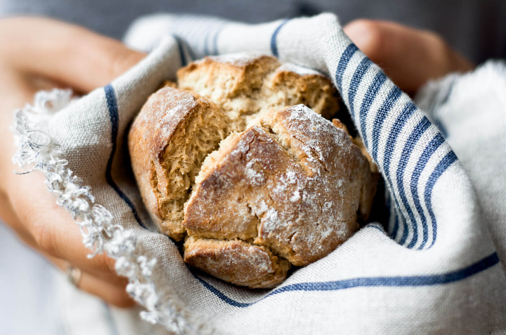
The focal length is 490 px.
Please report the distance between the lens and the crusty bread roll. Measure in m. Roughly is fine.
0.23 m
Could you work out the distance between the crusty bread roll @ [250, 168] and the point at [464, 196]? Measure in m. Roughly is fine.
0.10 m
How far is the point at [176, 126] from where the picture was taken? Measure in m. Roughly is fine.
0.24 m
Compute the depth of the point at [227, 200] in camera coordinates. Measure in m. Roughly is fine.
0.23 m
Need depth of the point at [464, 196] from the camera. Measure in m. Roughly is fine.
0.22 m
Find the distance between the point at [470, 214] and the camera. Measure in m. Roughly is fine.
0.21 m
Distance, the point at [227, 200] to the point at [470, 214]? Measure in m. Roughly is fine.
0.11 m
